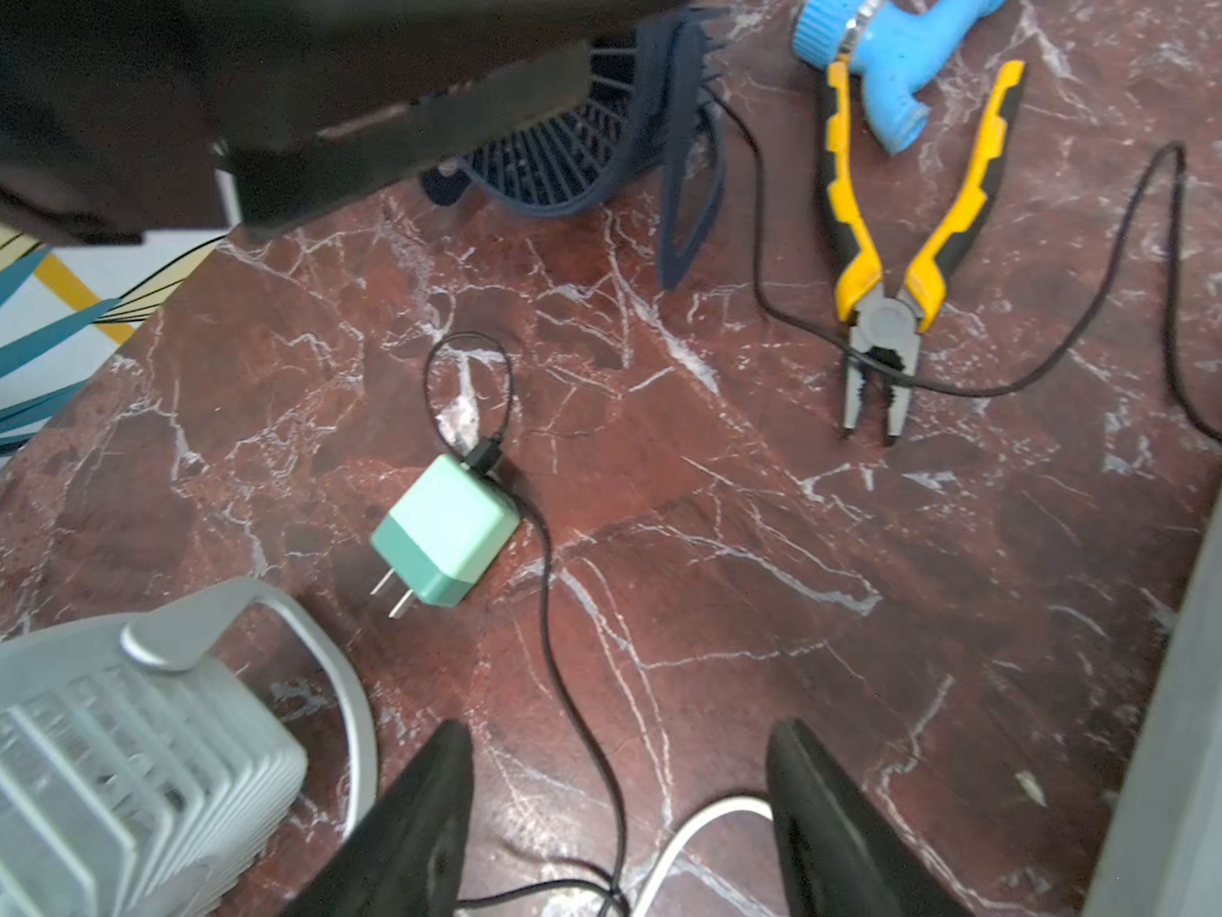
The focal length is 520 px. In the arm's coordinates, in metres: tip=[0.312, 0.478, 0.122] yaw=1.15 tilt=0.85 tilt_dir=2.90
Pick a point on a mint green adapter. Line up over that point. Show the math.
Mint green adapter: at (445, 532)
Where the gripper would land: (677, 708)
Error right in the picture ≈ -0.089 m
Error up in the picture ≈ 0.060 m
Picture right, in the arm's axes = (cos(yaw), sin(yaw)) = (cos(1.15), sin(1.15)) = (0.408, 0.913)
Picture up, in the arm's axes = (-sin(yaw), cos(yaw)) = (-0.913, 0.408)
Move = error right × picture right + error up × picture up = -0.089 × (0.408, 0.913) + 0.060 × (-0.913, 0.408) = (-0.091, -0.057) m
Target = tip + move = (0.312, 0.478) + (-0.091, -0.057) = (0.221, 0.421) m
Distance to move = √((-0.091)² + (-0.057)²) = 0.107 m
Lined up to begin with (within 0.02 m)? 0.107 ≥ 0.02, so no
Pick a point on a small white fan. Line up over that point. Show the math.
Small white fan: at (56, 753)
Where the gripper would land: (677, 708)
Error right in the picture ≈ -0.139 m
Error up in the picture ≈ -0.007 m
Picture right, in the arm's axes = (cos(yaw), sin(yaw)) = (cos(1.15), sin(1.15)) = (0.408, 0.913)
Picture up, in the arm's axes = (-sin(yaw), cos(yaw)) = (-0.913, 0.408)
Move = error right × picture right + error up × picture up = -0.139 × (0.408, 0.913) + (-0.007) × (-0.913, 0.408) = (-0.050, -0.130) m
Target = tip + move = (0.312, 0.478) + (-0.050, -0.130) = (0.262, 0.348) m
Distance to move = √((-0.050)² + (-0.130)²) = 0.139 m
Lined up to begin with (within 0.02 m)? 0.139 ≥ 0.02, so no
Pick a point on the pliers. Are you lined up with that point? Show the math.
Pliers: at (887, 325)
Where the gripper would land: (677, 708)
Error right in the picture ≈ 0.088 m
Error up in the picture ≈ 0.130 m
Picture right, in the arm's axes = (cos(yaw), sin(yaw)) = (cos(1.15), sin(1.15)) = (0.408, 0.913)
Picture up, in the arm's axes = (-sin(yaw), cos(yaw)) = (-0.913, 0.408)
Move = error right × picture right + error up × picture up = 0.088 × (0.408, 0.913) + 0.130 × (-0.913, 0.408) = (-0.083, 0.133) m
Target = tip + move = (0.312, 0.478) + (-0.083, 0.133) = (0.229, 0.611) m
Distance to move = √((-0.083)² + 0.133²) = 0.157 m
Lined up (within 0.02 m)? 0.157 ≥ 0.02, so no
